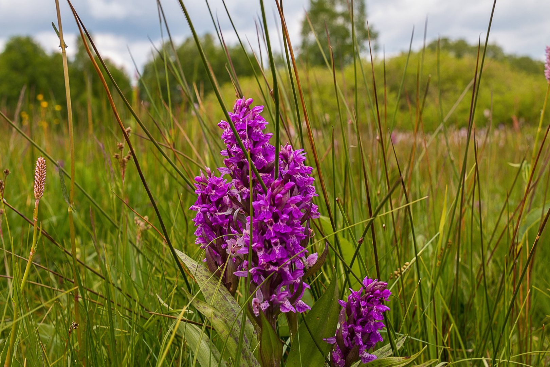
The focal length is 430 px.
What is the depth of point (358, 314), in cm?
36.2
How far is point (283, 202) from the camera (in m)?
0.323
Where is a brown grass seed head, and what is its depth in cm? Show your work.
Position in the image: (39, 177)
Edge pixels: (38, 199), (41, 157)
Span in pixels = sqrt((41 - 38)**2 + (199 - 157)**2) = 42 px
Real span ~ 3.5 cm
Distance = focal length * real span / span in pixels = 430 * 3.5 / 42 = 35.8 cm
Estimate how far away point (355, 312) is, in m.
0.361
